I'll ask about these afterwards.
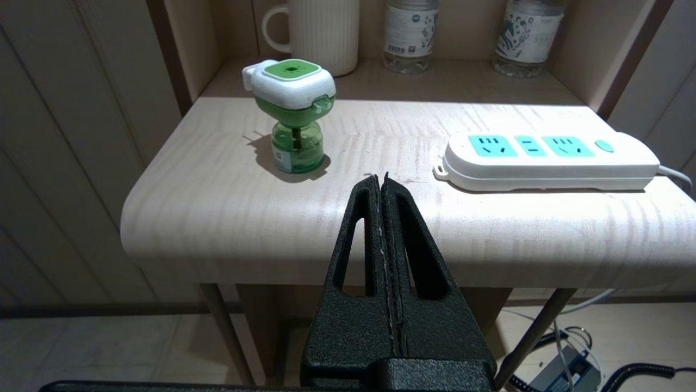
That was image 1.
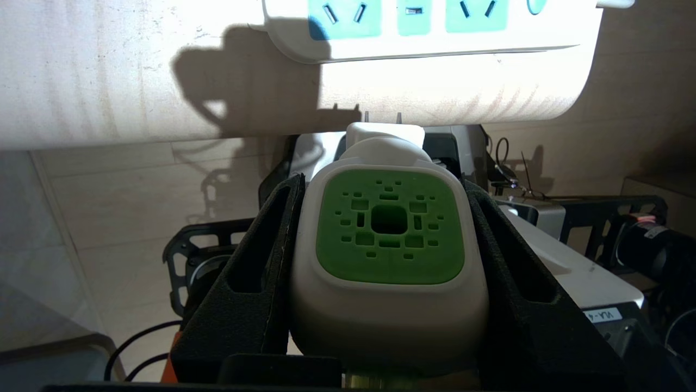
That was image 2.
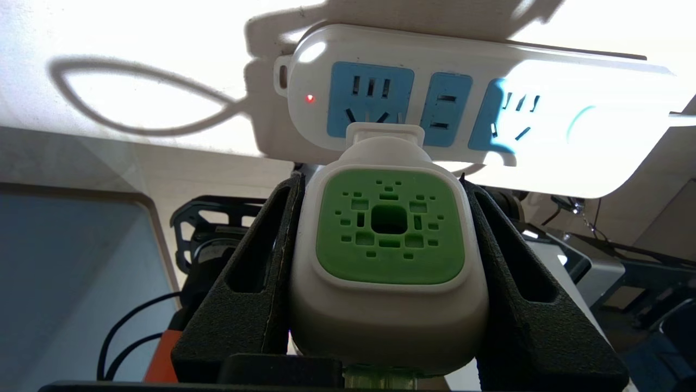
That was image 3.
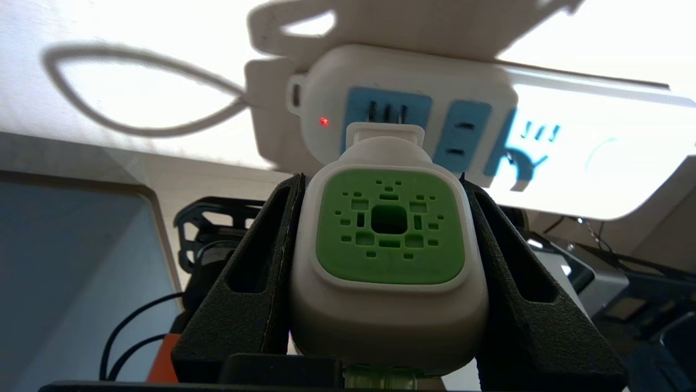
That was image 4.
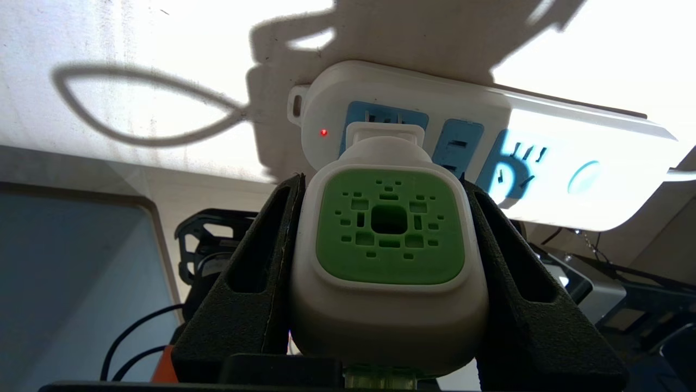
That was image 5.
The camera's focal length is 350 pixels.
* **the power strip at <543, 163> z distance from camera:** 173mm.
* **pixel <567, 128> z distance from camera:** 162mm.
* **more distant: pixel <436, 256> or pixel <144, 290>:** Pixel <144, 290>.
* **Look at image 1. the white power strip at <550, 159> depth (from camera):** 281mm.
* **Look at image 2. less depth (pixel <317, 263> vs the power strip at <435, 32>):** Pixel <317, 263>.
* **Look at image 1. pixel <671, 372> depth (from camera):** 899mm.
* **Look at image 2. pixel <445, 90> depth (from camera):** 235mm.
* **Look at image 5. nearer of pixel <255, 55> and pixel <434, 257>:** Pixel <434, 257>.
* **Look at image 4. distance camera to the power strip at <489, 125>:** 160mm.
